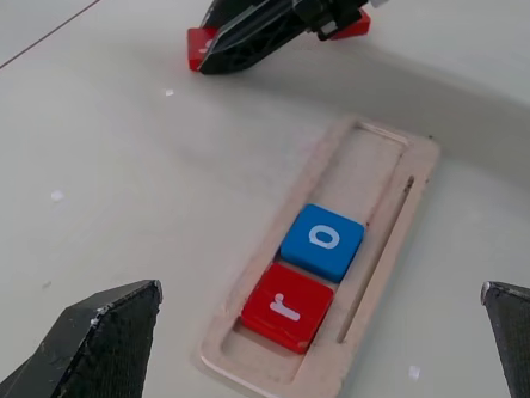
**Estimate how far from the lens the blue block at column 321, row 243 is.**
21.6 centimeters

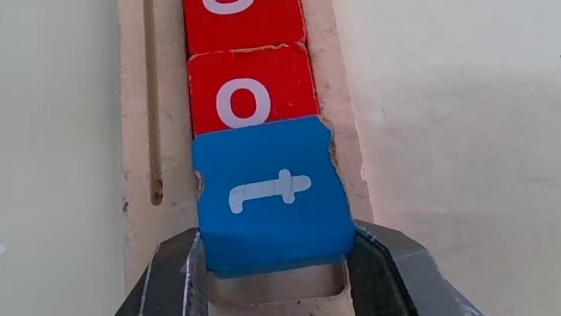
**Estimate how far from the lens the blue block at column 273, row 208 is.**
9.7 centimeters

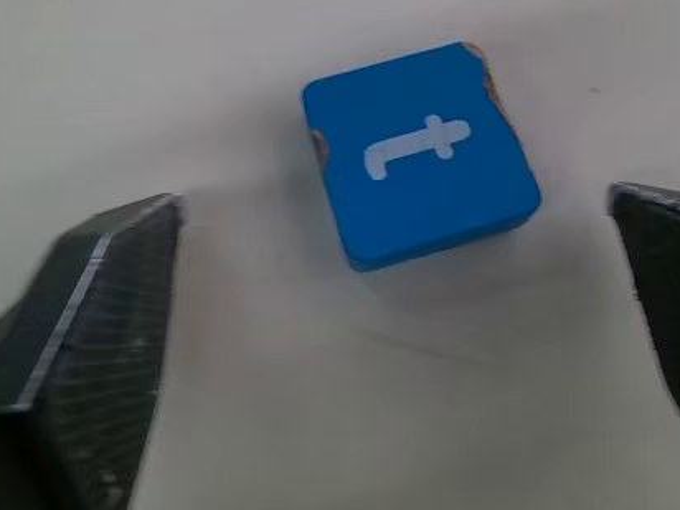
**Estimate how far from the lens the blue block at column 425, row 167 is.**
10.0 centimeters

